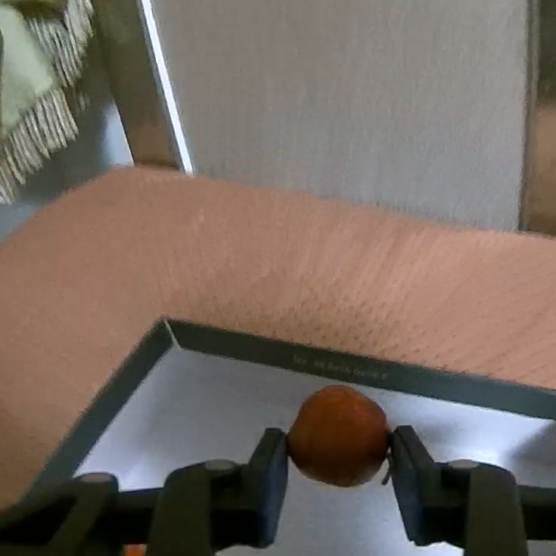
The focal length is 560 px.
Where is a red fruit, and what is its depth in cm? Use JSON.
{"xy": [340, 431], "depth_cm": 12.7}
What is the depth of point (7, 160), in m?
0.401
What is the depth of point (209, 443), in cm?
22.3
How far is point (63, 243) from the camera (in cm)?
38.0
